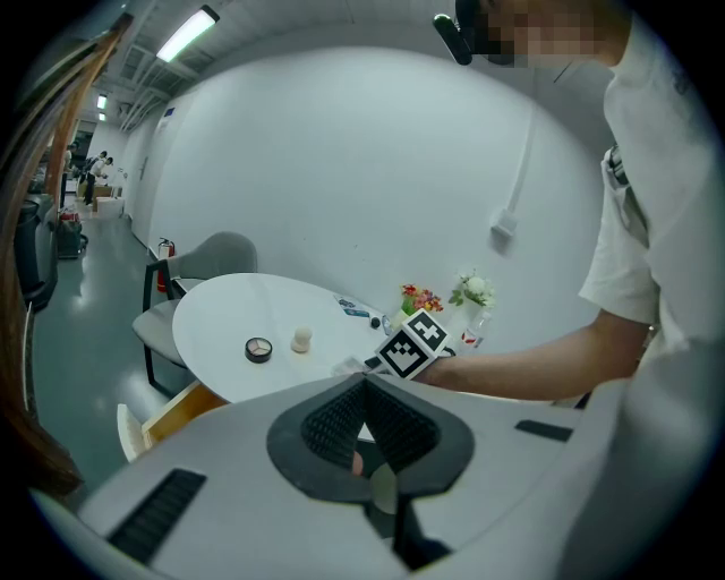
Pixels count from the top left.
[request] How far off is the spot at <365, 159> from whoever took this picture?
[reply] It's 635 mm away.
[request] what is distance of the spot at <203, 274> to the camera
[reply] 692 mm or so.
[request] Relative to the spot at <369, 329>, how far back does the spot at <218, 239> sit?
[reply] My estimate is 118 mm.
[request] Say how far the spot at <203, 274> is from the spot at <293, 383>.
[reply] Just about 851 mm.
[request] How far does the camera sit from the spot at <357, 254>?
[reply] The spot at <357, 254> sits about 726 mm away.
